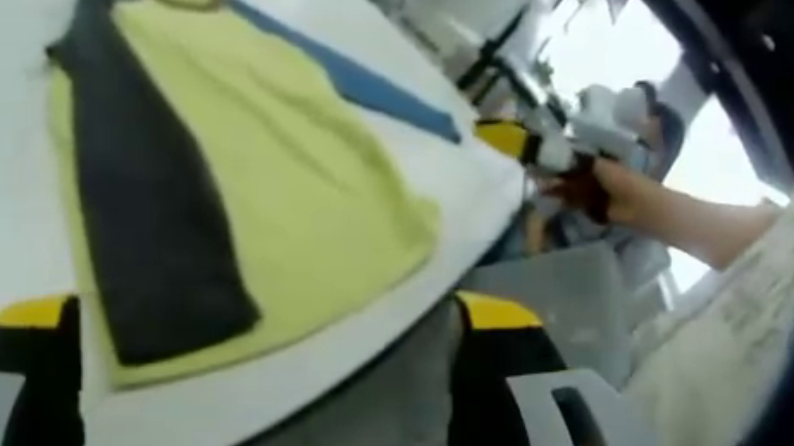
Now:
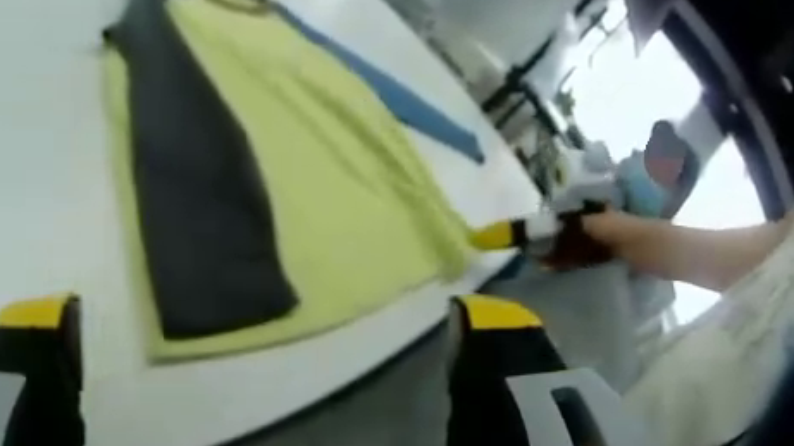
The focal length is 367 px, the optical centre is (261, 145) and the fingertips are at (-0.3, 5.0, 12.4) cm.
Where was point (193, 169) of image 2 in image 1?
[143, 186]
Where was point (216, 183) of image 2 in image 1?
[167, 199]
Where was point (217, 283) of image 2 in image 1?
[173, 304]
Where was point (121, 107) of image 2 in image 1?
[65, 128]
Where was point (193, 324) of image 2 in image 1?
[151, 349]
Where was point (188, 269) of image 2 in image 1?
[142, 293]
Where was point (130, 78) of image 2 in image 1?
[73, 95]
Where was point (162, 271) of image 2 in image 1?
[115, 297]
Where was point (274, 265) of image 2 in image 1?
[233, 281]
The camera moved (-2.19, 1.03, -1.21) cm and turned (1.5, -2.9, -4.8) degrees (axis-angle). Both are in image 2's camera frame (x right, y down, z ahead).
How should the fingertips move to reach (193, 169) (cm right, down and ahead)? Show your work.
Match in image 1: (143, 186)
Lens distortion: too large to triangulate
Depth ≈ 23.9 cm
Right of the camera = (x - centre x) × depth / focal length = (193 - 261) × 23.9 / 367 = -4.4 cm
Down from the camera = (y - centre y) × depth / focal length = (169 - 145) × 23.9 / 367 = 1.6 cm
Offset = (right, down, depth) - fingertips = (-4.4, 1.6, 23.9) - (-0.3, 5.0, 12.4) = (-4.1, -3.4, 11.5) cm
Between the fingers? no
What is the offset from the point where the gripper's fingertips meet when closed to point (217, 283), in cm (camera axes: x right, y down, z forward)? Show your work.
Match in image 1: (173, 304)
Lens distortion: too large to triangulate
Depth ≈ 19.4 cm
Right of the camera ≈ -2.4 cm
Down from the camera ≈ 7.7 cm
Offset = (right, down, depth) - fingertips = (-2.4, 7.7, 19.4) - (-0.3, 5.0, 12.4) = (-2.1, 2.7, 7.0) cm
Between the fingers? no
